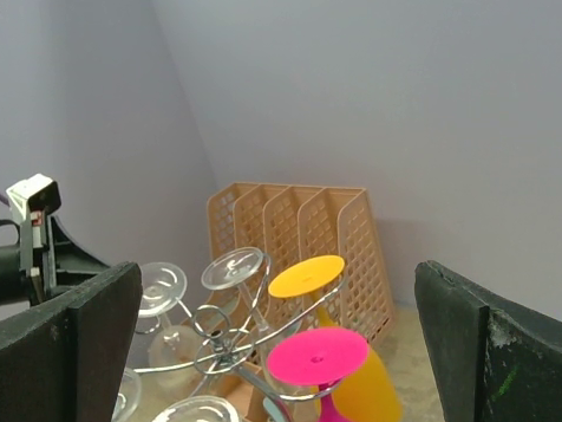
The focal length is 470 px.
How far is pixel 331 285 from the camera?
1.326 feet

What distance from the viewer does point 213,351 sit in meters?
0.40

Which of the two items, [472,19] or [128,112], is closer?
[472,19]

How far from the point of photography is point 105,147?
2.941ft

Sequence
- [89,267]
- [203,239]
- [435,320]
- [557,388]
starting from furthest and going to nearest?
[203,239], [89,267], [435,320], [557,388]

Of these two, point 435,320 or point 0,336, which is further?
point 435,320

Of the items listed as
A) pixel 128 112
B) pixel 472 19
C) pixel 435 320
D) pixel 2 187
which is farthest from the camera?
pixel 128 112

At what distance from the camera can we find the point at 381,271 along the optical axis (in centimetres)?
79.2

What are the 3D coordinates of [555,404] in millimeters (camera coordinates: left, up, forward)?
(-45, -31, 74)

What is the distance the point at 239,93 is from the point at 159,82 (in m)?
0.18

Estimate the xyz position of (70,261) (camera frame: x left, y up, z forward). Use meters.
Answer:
(0.207, -0.050, 0.452)

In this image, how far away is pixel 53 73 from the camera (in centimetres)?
81.8

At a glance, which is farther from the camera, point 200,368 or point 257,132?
point 257,132

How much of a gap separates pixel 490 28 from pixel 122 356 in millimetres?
629

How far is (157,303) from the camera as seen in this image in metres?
0.44

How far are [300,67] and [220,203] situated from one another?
30.8 cm

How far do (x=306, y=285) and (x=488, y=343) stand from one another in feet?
1.03

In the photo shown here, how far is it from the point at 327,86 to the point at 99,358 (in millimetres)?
732

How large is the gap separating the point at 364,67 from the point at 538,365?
0.71 metres

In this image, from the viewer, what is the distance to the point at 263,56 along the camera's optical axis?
843mm

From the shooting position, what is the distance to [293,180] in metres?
0.95

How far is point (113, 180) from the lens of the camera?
912 mm

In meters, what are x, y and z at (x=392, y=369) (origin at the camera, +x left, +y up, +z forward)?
(-0.182, -0.259, 0.750)
